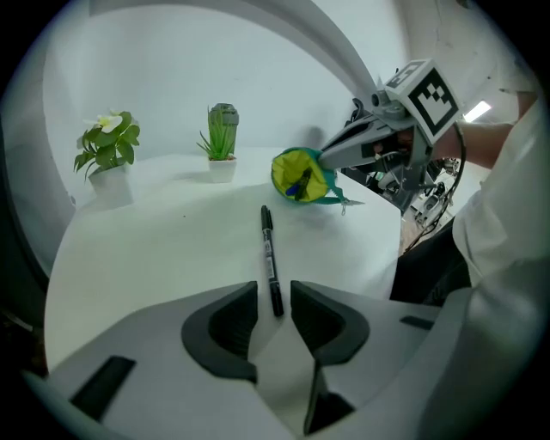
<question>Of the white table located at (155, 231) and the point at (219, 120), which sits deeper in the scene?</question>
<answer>The point at (219, 120)</answer>
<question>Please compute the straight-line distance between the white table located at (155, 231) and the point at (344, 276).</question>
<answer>23.4 cm</answer>
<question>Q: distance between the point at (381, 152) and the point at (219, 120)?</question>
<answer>35.7 cm</answer>
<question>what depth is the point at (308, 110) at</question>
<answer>65.8 cm</answer>
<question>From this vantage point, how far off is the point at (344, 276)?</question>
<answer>13.3 cm</answer>
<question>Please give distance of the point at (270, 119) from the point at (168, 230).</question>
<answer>68.9 cm</answer>
